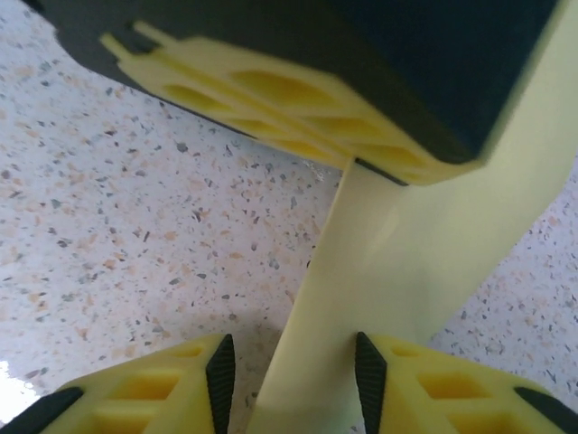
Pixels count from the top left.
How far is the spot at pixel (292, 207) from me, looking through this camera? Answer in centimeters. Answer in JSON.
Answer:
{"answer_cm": 12.4}
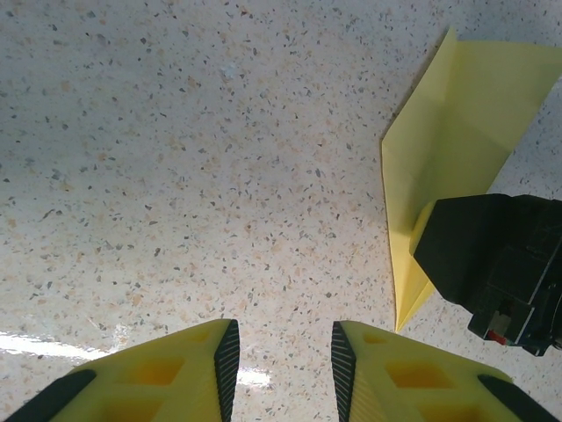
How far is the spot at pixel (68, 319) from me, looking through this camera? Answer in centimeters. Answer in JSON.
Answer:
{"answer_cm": 15.2}
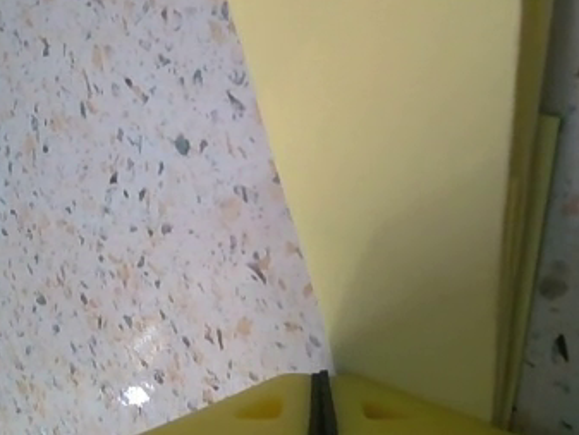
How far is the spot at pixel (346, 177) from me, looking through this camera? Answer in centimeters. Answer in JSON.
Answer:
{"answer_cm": 8.4}
